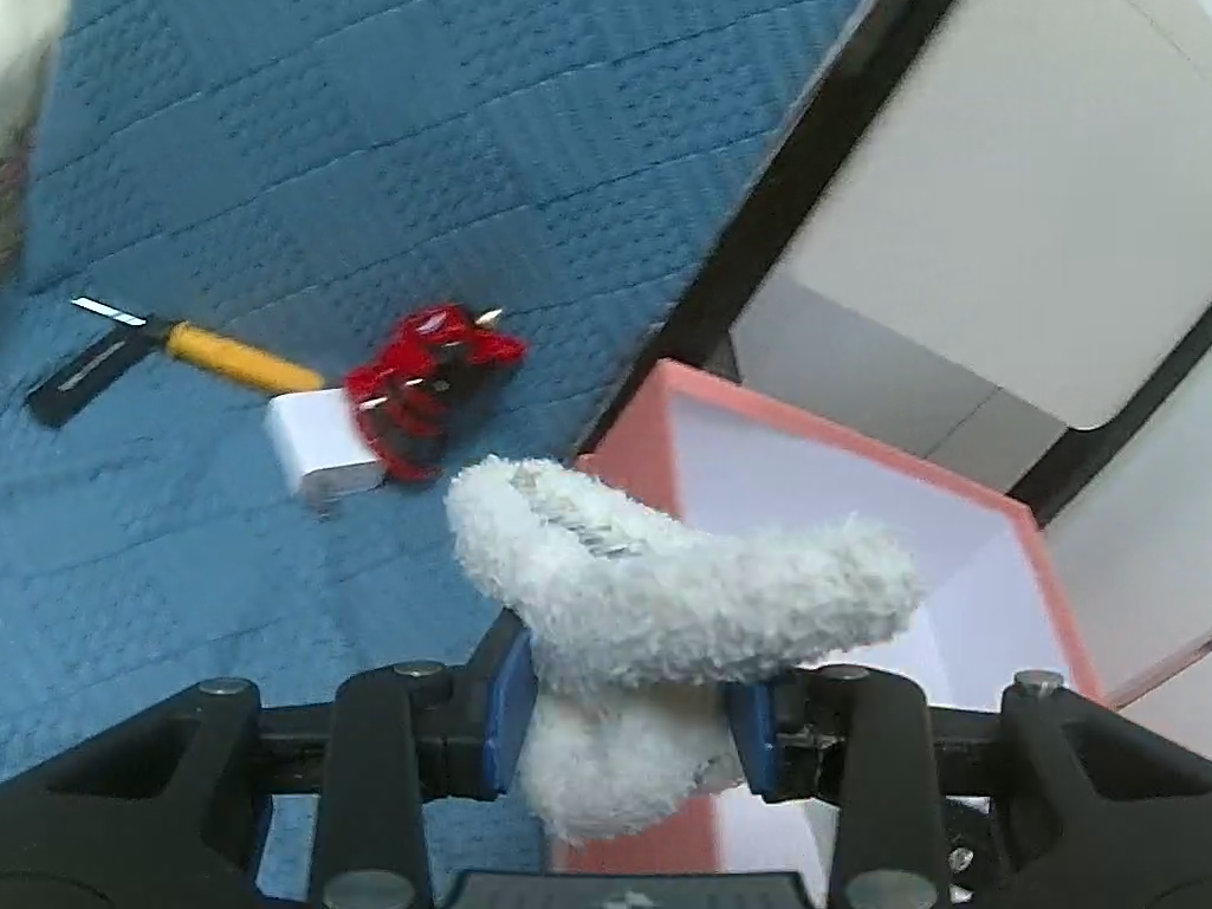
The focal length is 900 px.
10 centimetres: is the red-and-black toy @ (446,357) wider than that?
no
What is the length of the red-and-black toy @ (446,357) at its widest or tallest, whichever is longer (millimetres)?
Best guess, 92 millimetres.
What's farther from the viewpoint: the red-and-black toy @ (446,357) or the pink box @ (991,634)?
The pink box is further away.
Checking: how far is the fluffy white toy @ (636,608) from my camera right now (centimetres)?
Looks like 11.5 centimetres.
